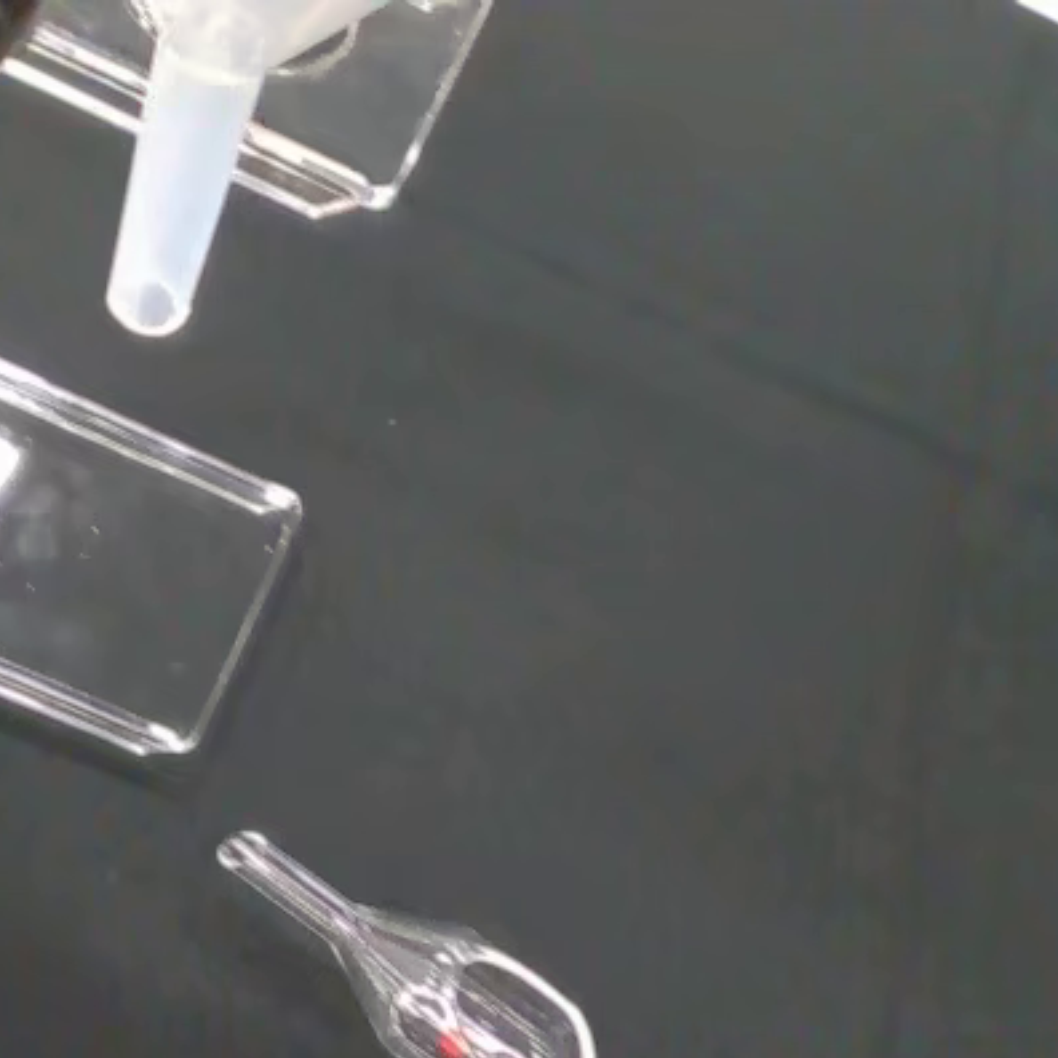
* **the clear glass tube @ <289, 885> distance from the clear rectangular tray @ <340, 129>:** 8 inches.
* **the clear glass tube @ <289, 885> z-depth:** 16 inches.
